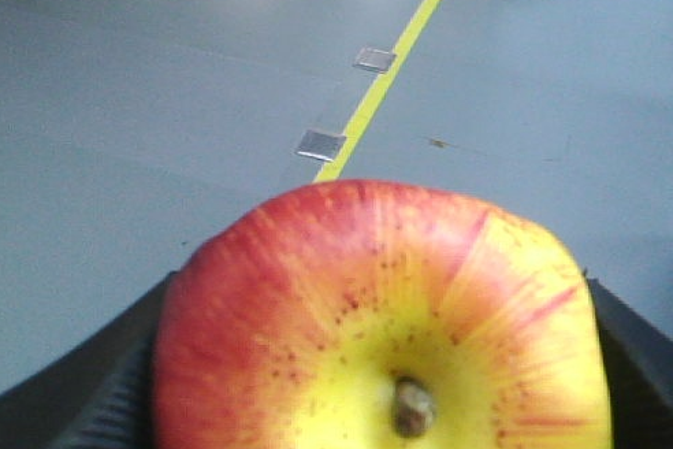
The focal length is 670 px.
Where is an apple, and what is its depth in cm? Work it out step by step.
Pixel: (378, 341)
Edge pixels: (156, 342), (598, 342)
Size in pixels = 598 − 156 = 442 px
Real size ≈ 6.1 cm
Distance from the camera = focal length × real size / size in pixels = 670 × 6.1 / 442 = 9.2 cm
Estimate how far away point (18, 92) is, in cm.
206.2
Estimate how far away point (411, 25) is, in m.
2.346
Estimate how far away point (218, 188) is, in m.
1.770
